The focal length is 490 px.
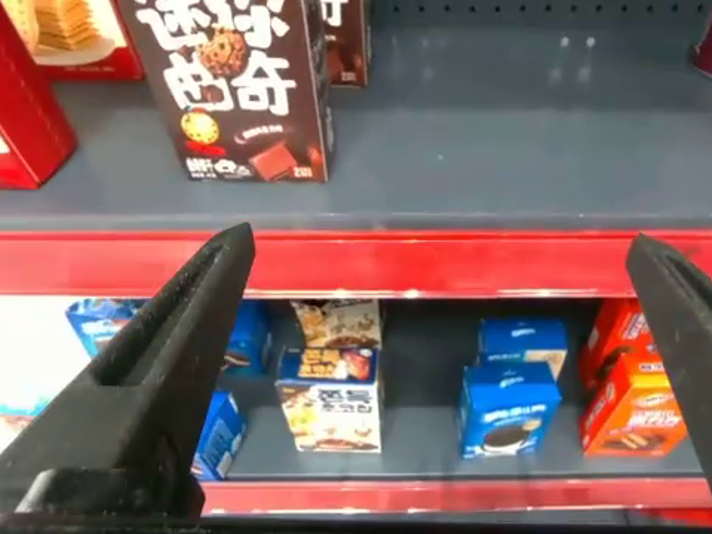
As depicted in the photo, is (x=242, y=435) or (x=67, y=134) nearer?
(x=67, y=134)

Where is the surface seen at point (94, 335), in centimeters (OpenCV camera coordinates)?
(-32.1, 8.5, 63.0)

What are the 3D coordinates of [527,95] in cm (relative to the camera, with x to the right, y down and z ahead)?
(13.5, -13.5, 37.2)

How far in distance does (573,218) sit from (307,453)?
0.464 m

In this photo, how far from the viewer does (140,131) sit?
0.360 m

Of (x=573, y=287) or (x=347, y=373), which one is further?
(x=347, y=373)

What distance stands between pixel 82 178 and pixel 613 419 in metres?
0.541

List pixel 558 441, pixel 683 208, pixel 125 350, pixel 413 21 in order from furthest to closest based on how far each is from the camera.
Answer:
pixel 558 441
pixel 413 21
pixel 683 208
pixel 125 350

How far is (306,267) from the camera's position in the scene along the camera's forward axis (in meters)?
0.286

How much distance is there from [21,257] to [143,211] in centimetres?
7.6

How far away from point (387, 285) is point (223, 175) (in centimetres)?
12.2

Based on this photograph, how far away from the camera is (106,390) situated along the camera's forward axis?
8.1 cm

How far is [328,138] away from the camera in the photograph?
0.967 ft

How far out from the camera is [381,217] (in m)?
0.281

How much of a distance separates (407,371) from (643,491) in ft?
1.088

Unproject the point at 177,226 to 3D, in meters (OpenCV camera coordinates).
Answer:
(-0.102, -0.023, 0.291)

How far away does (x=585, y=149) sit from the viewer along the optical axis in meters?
0.319

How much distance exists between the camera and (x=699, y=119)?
338 millimetres

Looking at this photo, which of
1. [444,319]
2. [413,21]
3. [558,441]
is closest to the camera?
[413,21]

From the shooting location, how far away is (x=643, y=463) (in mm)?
562

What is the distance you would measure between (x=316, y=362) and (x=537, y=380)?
0.238 meters

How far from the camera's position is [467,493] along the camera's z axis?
58.2 centimetres

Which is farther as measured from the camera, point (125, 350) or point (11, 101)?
point (11, 101)
